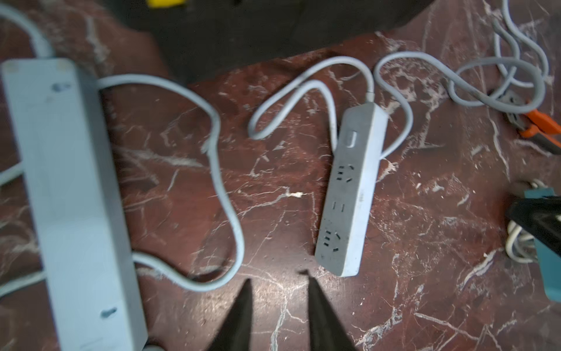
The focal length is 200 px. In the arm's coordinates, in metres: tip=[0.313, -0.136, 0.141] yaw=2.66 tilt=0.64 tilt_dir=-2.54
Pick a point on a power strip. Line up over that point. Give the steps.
Power strip: at (353, 176)
Spot straight below the gripper: (248, 242)
Gap right in the image ≈ 0.110 m
Gap up in the image ≈ 0.057 m
Image right, in the arm's axes = (cos(yaw), sin(yaw)) = (cos(2.66), sin(2.66)) = (-0.886, 0.463)
Image up, in the arm's axes = (-sin(yaw), cos(yaw)) = (-0.463, -0.886)
Move = gap right × image right + gap up × image up = 0.110 × (-0.886, 0.463) + 0.057 × (-0.463, -0.886) = (-0.124, 0.000) m
New position = tip + move = (0.313, -0.136) + (-0.124, 0.000) = (0.189, -0.136) m
Length of the move = √((-0.124)² + 0.000²) = 0.124 m
Lined up to begin with (within 0.02 m)? 0.124 ≥ 0.02, so no
